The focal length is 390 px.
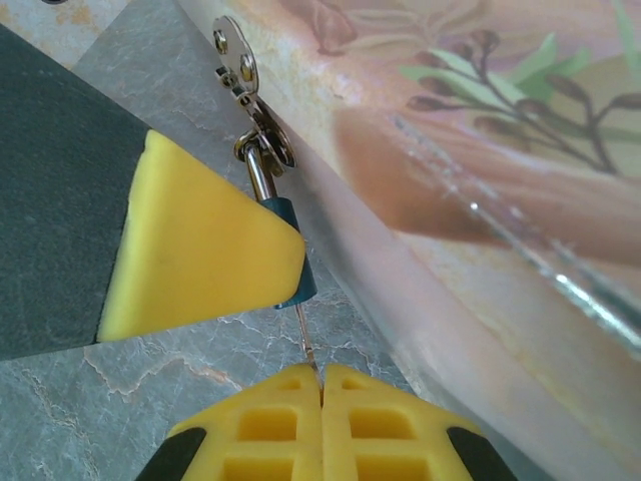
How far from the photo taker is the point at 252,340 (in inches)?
8.22

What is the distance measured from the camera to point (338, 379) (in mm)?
82

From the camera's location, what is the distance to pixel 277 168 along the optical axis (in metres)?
0.094

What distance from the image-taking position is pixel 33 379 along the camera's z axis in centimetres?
28.1

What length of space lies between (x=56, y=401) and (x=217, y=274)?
0.876 ft

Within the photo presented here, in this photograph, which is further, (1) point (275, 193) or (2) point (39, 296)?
(1) point (275, 193)

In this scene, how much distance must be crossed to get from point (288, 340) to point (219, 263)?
0.444 ft

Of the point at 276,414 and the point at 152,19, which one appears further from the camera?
the point at 152,19

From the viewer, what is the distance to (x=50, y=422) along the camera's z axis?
254 mm

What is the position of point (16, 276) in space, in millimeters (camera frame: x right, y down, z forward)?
(-47, 6, 59)

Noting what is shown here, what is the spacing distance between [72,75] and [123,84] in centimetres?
43.7

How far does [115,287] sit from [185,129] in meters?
0.298

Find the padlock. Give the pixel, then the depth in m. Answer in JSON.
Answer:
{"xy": [306, 284], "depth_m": 0.091}

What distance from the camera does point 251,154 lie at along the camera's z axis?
0.299 feet

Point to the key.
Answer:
[306,341]

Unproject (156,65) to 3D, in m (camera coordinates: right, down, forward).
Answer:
(-0.177, -0.181, 0.411)

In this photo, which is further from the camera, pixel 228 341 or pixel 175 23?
pixel 175 23

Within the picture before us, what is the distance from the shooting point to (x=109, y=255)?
0.062 m

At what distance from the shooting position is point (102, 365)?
0.254 m
